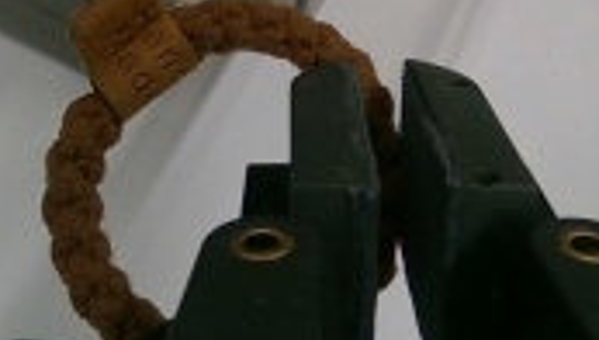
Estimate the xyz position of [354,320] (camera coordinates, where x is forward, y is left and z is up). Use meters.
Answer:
(0.082, -0.006, -0.016)

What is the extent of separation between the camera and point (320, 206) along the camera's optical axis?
0.078 metres

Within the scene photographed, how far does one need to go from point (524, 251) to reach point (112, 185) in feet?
0.619

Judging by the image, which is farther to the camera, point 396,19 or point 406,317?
point 396,19

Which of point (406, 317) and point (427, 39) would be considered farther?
point (427, 39)

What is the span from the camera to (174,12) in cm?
9.4

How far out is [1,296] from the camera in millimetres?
230

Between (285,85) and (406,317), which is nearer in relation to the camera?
(406,317)

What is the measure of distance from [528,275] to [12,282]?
193mm

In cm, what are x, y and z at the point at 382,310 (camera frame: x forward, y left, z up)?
(23.8, -2.6, -4.2)

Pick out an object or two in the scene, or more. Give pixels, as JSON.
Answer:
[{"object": "brown braided band", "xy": [81, 182]}]

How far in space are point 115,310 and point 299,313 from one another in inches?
1.32

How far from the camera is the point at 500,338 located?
82mm

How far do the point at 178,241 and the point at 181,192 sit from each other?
0.052 ft

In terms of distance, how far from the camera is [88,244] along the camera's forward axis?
0.297 feet

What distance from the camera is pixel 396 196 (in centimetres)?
9.7

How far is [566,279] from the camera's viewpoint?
0.222 feet

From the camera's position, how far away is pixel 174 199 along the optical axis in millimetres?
245
